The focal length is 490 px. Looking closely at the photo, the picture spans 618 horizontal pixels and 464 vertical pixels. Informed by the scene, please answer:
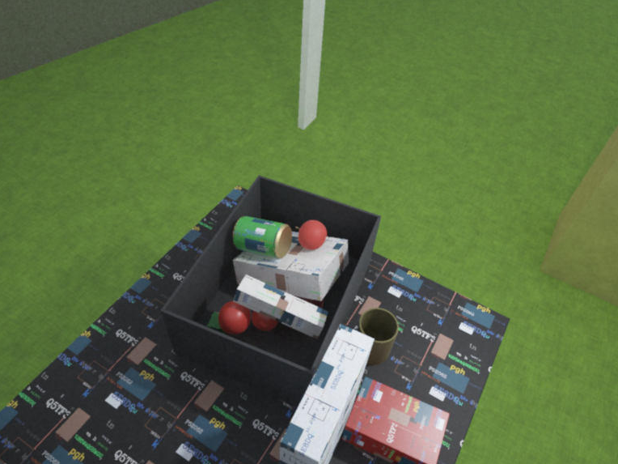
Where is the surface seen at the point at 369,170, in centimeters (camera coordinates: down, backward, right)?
(-30.5, -241.5, 29.9)

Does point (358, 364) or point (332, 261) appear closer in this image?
point (358, 364)

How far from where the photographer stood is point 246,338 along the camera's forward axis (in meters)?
1.047

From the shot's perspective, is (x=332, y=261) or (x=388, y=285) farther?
(x=388, y=285)

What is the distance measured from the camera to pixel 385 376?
101.2 centimetres

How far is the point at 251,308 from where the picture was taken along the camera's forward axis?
3.184ft

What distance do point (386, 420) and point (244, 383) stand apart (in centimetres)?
28.9

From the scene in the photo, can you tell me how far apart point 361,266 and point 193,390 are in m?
0.418

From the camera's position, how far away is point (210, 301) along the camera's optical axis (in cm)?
110.0

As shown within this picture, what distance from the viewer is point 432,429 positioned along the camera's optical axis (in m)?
0.874

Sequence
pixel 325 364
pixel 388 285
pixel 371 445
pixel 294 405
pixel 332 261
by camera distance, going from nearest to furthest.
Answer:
pixel 325 364
pixel 371 445
pixel 294 405
pixel 332 261
pixel 388 285

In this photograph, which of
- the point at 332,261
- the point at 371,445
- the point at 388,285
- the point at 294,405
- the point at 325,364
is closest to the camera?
the point at 325,364

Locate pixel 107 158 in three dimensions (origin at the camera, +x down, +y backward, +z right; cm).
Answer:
(-35.6, -237.0, -97.3)

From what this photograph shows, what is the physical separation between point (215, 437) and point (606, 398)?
4.813 feet

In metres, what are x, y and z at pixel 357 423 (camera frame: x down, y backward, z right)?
(0.343, -0.874, 0.088)

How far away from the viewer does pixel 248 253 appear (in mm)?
1080

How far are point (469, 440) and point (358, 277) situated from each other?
900 millimetres

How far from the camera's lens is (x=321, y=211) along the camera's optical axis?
44.59 inches

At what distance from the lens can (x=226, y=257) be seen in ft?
3.625

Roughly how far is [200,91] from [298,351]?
6.926ft

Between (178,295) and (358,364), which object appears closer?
(358,364)

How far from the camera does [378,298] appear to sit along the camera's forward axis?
1.136 meters

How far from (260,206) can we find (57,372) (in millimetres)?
564
